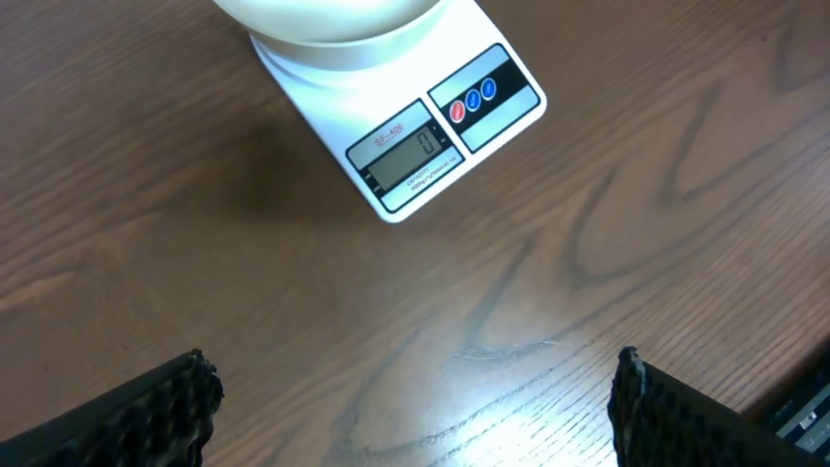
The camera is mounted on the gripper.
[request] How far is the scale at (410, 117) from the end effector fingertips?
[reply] About 234 mm from the scale at (410, 117).
